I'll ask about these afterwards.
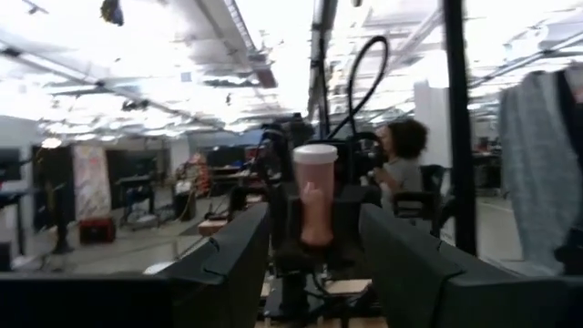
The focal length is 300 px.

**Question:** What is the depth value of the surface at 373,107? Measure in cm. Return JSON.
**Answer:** {"answer_cm": 474}

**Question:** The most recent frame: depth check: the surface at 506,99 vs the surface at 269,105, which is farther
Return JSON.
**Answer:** {"answer": "surface at 269,105"}

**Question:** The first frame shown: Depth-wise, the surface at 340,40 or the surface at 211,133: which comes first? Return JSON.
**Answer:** {"answer": "surface at 340,40"}

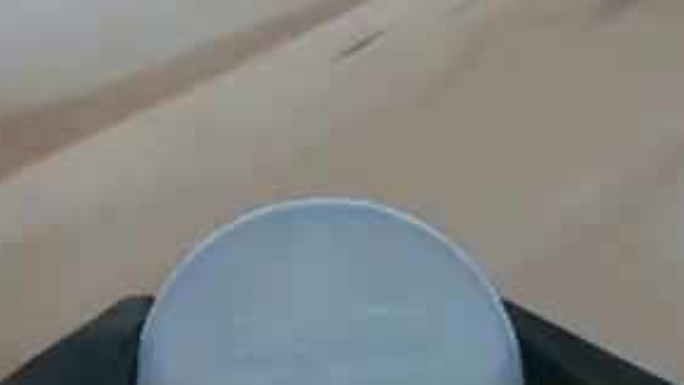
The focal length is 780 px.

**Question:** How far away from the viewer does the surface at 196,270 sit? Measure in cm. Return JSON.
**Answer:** {"answer_cm": 9}

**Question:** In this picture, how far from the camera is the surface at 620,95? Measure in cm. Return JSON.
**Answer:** {"answer_cm": 26}

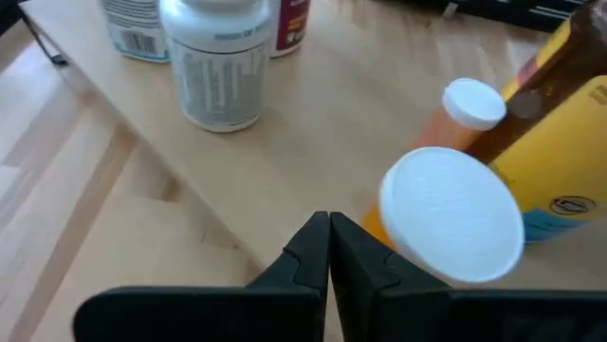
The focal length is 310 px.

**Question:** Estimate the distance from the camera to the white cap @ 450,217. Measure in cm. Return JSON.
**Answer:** {"answer_cm": 10}

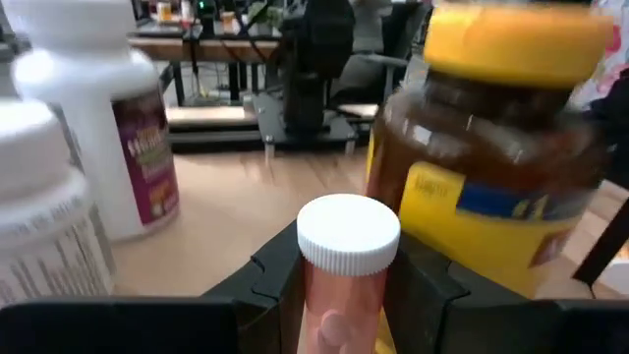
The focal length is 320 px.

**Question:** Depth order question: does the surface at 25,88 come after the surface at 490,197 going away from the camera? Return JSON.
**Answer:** {"answer": true}

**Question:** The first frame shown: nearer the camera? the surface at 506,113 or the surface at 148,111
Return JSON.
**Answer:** {"answer": "surface at 506,113"}

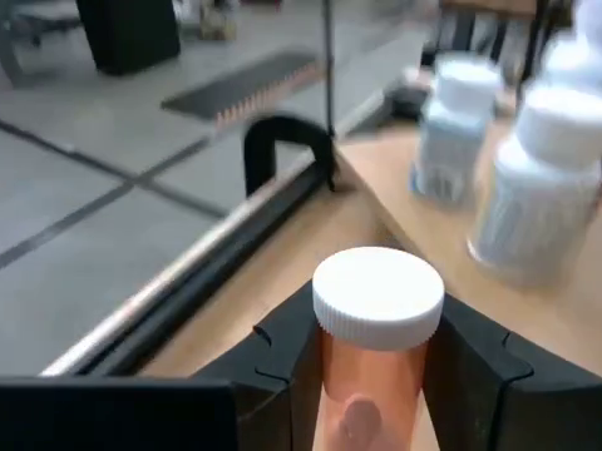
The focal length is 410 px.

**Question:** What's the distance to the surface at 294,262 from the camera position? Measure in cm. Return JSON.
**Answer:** {"answer_cm": 29}

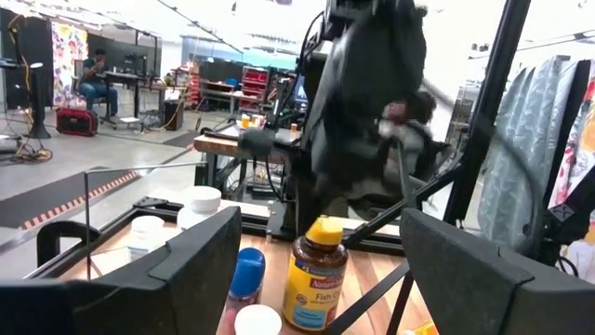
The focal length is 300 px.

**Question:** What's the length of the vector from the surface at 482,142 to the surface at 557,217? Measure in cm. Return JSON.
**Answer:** {"answer_cm": 26}

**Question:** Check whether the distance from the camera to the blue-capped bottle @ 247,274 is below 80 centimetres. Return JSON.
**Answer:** {"answer": true}

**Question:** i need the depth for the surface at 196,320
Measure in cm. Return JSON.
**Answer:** {"answer_cm": 7}

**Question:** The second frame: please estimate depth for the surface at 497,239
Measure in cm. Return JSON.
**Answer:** {"answer_cm": 22}

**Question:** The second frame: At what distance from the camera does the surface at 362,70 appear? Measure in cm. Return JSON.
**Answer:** {"answer_cm": 24}

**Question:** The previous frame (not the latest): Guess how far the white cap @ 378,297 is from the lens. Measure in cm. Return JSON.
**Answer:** {"answer_cm": 8}

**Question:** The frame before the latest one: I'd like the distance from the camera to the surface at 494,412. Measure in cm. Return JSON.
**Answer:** {"answer_cm": 6}

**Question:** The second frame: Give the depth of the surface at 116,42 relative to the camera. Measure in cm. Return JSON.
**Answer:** {"answer_cm": 22}

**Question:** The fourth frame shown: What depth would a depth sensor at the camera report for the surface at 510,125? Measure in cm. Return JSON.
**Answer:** {"answer_cm": 9}

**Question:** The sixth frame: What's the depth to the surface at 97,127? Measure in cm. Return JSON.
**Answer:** {"answer_cm": 456}

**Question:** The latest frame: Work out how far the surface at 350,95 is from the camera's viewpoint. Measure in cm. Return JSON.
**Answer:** {"answer_cm": 24}

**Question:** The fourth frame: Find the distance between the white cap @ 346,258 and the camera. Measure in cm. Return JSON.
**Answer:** {"answer_cm": 8}

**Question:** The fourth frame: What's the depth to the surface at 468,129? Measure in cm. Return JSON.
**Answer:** {"answer_cm": 9}

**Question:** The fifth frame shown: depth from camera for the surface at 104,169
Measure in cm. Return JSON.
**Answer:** {"answer_cm": 196}

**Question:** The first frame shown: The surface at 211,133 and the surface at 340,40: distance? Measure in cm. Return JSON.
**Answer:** {"answer_cm": 281}

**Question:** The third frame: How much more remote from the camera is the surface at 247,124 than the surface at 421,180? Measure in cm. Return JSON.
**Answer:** {"answer_cm": 9}

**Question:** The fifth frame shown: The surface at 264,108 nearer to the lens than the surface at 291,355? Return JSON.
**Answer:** {"answer": false}

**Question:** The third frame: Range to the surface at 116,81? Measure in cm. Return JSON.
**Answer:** {"answer_cm": 19}

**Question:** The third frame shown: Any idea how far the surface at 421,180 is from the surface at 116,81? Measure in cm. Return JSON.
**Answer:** {"answer_cm": 19}

